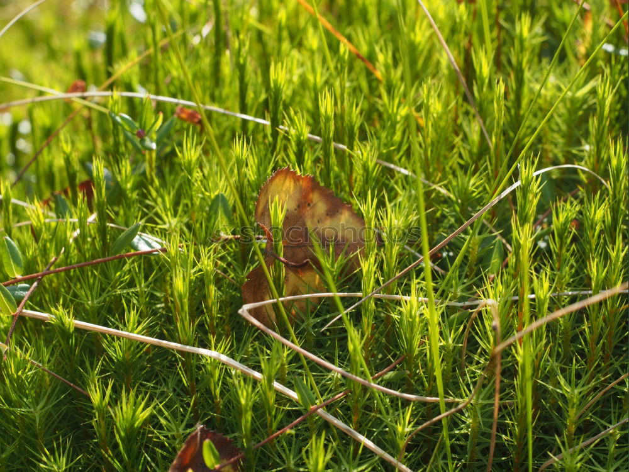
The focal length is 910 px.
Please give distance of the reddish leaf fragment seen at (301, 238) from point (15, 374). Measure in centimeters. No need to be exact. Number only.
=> 8
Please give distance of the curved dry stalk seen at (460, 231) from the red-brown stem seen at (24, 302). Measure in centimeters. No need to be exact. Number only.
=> 11
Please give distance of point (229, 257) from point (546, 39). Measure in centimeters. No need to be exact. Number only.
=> 14
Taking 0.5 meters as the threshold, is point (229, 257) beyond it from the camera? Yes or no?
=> no
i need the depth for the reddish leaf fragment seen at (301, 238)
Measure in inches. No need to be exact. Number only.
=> 9
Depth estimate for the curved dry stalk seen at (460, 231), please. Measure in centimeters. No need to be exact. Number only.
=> 22
